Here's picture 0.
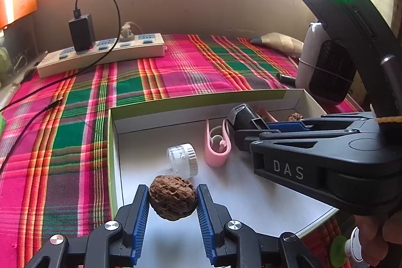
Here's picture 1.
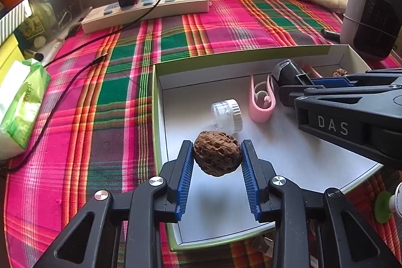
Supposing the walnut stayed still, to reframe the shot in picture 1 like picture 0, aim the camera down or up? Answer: up
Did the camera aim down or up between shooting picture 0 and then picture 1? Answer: down
